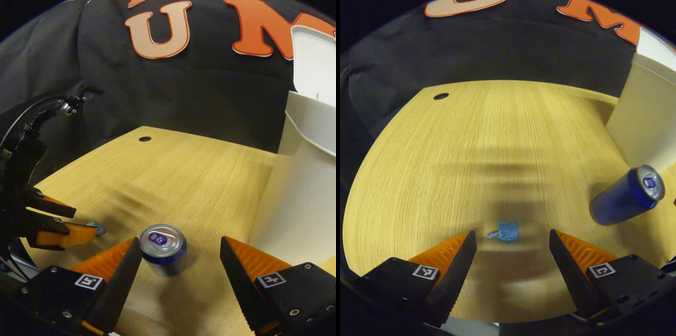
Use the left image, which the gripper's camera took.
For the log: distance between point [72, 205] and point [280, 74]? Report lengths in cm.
69.2

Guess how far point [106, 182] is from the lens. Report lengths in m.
0.423

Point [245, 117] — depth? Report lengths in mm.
486

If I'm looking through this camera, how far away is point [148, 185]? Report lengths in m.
0.402

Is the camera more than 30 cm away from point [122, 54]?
yes

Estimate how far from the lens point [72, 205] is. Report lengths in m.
0.347

